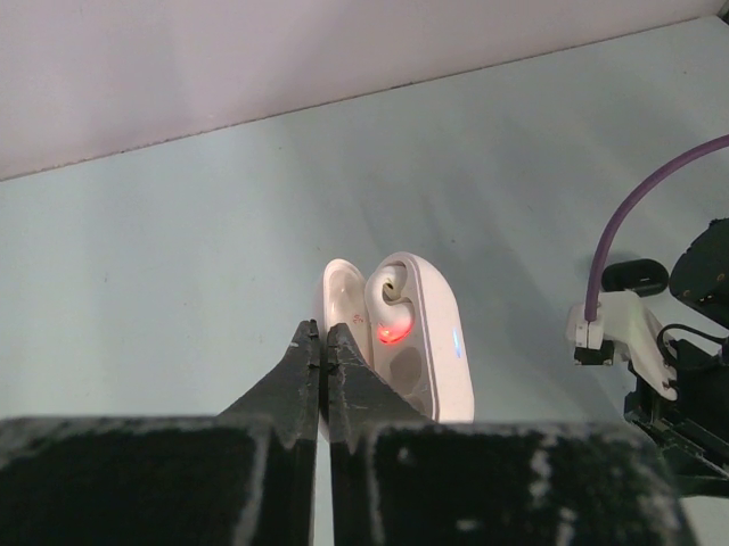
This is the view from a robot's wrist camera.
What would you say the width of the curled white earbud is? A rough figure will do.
14 mm

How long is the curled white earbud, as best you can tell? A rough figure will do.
25 mm

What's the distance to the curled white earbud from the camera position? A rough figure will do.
153 mm

